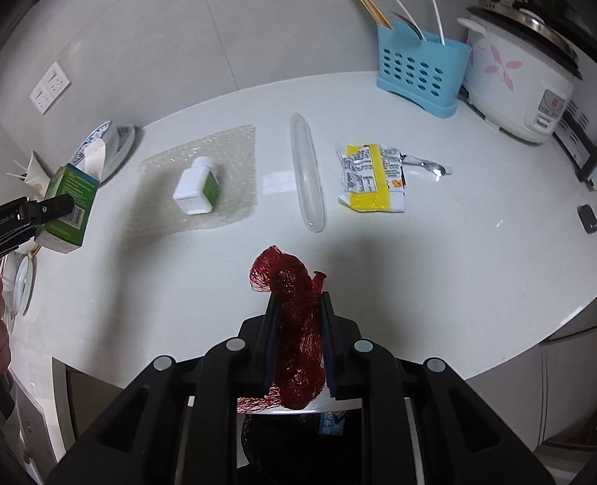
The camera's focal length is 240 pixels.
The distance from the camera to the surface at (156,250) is 27.5 centimeters.
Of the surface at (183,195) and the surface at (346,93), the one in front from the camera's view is the surface at (183,195).
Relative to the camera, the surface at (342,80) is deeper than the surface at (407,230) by 15.8 centimeters.
